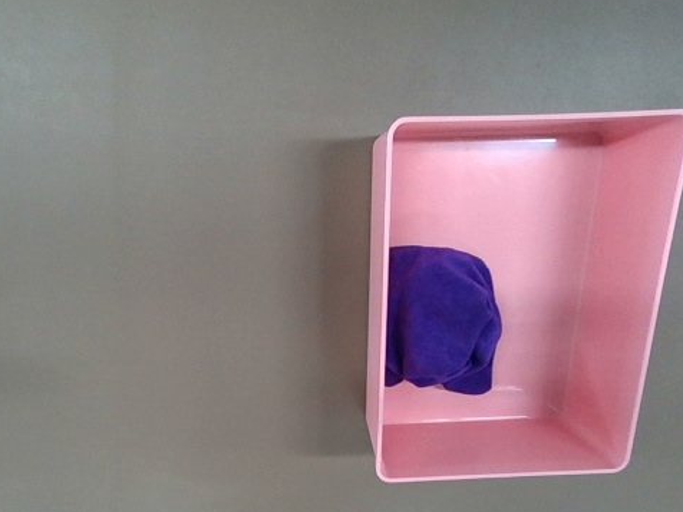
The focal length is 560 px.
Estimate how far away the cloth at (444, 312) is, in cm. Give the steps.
Real size ≈ 13.3 cm
Edges: (441, 385), (447, 249)
Size in the image = √((447 - 441)² + (385 - 249)²) = 136 px
Distance = focal length × real size / size in the image = 560 × 13.3 / 136 = 54.8 cm
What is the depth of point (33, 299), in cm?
56.5
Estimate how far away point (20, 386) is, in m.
0.59
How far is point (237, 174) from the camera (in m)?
0.53
